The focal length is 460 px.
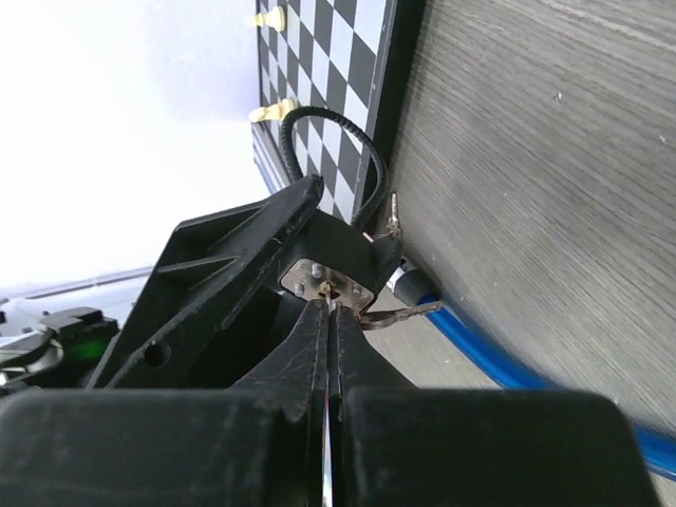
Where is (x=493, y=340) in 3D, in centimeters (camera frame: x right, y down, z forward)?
(8.5, 4.8, 24.9)

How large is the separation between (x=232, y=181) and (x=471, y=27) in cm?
68.8

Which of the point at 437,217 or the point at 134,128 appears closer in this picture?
the point at 437,217

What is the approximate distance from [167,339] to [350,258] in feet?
0.22

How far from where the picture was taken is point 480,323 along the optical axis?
0.846ft

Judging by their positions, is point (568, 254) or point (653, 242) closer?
point (653, 242)

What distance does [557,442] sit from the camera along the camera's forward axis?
32 millimetres

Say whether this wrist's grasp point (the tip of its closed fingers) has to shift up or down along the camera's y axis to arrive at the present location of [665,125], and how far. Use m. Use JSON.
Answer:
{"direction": "up", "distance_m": 0.057}

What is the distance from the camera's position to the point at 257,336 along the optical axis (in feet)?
0.69

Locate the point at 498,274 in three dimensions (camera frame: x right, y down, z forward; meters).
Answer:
(0.082, 0.011, 0.233)

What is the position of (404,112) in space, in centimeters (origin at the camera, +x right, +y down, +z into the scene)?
(4.2, -8.9, 28.9)

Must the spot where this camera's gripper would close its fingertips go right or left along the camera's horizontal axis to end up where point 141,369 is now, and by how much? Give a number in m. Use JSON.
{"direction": "left", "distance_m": 0.064}

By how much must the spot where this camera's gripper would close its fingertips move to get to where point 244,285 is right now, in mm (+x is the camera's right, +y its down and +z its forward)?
(-30, -6, 6)

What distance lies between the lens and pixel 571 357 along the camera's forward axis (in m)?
0.20

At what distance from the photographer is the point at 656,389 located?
0.16m

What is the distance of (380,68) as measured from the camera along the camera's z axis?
26.4cm

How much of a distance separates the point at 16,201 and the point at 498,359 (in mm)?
779

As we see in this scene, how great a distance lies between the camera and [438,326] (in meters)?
0.28

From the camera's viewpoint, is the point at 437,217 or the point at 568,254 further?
the point at 437,217

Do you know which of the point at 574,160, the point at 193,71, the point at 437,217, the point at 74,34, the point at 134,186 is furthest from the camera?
the point at 134,186

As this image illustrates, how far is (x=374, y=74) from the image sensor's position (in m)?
0.27

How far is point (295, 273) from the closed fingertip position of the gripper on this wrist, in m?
0.02

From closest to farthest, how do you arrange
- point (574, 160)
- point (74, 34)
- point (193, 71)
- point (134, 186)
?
1. point (574, 160)
2. point (74, 34)
3. point (193, 71)
4. point (134, 186)

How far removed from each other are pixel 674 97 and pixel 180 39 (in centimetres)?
66.7

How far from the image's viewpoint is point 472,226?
0.807 ft

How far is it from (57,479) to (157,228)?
0.89 m

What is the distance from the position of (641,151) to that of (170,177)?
2.509 feet
